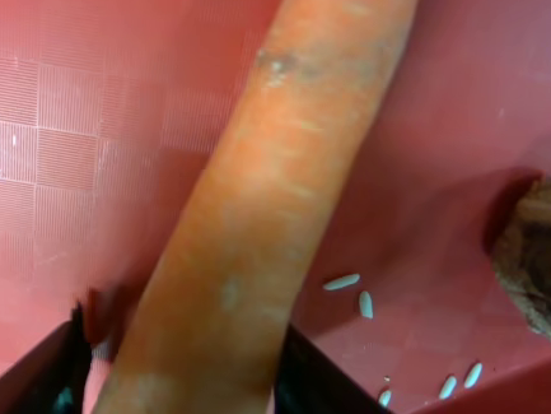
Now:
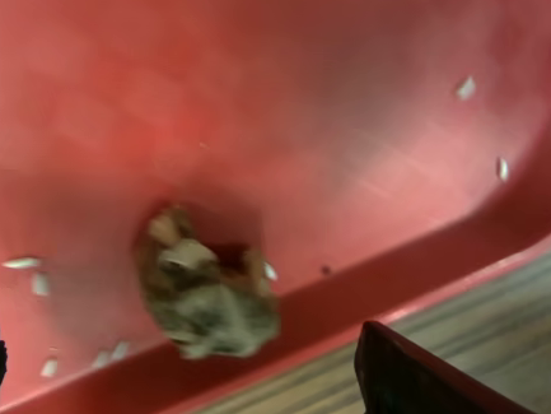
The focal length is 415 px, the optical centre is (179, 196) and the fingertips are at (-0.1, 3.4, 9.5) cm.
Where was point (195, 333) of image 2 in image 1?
out of view
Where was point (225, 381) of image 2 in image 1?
out of view
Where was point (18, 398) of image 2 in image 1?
out of view
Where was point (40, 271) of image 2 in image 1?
[366, 290]
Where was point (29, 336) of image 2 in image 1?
[359, 367]
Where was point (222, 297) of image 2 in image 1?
out of view
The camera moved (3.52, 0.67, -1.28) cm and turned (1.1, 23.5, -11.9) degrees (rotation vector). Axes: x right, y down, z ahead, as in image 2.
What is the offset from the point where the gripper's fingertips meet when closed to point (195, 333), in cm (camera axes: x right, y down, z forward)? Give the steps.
Same point in image 1: out of view, so can't triangulate
Depth by eye ≈ 10.4 cm
Right of the camera = (x - centre x) * depth / focal length = (195 - 179) * 10.4 / 415 = 0.4 cm
Down from the camera = (y - centre y) * depth / focal length = (333 - 196) * 10.4 / 415 = 3.4 cm
From the fingertips = (right, down, depth) - fingertips = (0.4, 3.4, 10.4) - (-0.1, 3.4, 9.5) = (0.5, 0.0, 0.9) cm
Would the fingertips close on that exact spot? maybe
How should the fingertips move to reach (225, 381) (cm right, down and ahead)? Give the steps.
Same point in image 1: out of view, so can't triangulate
Depth by eye ≈ 12.2 cm
Right of the camera = (x - centre x) * depth / focal length = (225 - 179) * 12.2 / 415 = 1.4 cm
Down from the camera = (y - centre y) * depth / focal length = (381 - 196) * 12.2 / 415 = 5.4 cm
From the fingertips = (right, down, depth) - fingertips = (1.4, 5.4, 12.2) - (-0.1, 3.4, 9.5) = (1.5, 2.0, 2.7) cm
Would the fingertips close on that exact spot? no
